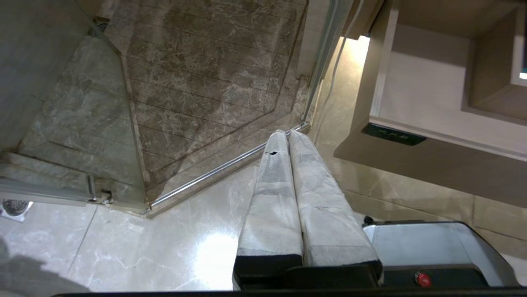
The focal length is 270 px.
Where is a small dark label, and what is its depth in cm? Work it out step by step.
Position in the image: (393, 134)
Endpoints: (364, 127), (421, 142)
Span in pixels = √((421 - 364)² + (142 - 127)²) = 59 px
True span ≈ 10.1 cm
Distance = focal length · true span / span in pixels = 270 · 10.1 / 59 = 46.2 cm
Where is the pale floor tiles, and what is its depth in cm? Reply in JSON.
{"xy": [123, 248], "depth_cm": 77.9}
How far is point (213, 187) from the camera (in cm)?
82.8
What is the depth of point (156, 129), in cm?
85.9
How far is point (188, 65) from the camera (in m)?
0.93
